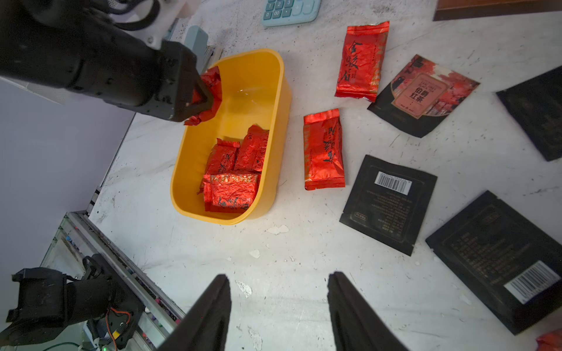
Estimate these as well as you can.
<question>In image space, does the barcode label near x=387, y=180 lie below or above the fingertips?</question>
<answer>above</answer>
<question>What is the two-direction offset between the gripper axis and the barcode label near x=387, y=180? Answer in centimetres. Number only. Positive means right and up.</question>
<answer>(+13.0, -2.7)</answer>
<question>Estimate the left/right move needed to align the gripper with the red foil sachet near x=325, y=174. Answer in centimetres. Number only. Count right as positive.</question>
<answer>+6.1</answer>
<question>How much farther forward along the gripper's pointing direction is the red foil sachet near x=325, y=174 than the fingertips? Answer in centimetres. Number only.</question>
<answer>17.1</answer>
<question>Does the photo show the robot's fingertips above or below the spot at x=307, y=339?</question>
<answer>above</answer>
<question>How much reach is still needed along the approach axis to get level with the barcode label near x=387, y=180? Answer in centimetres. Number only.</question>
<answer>14.5</answer>
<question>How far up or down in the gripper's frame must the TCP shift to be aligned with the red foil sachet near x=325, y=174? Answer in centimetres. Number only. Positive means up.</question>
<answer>-3.3</answer>
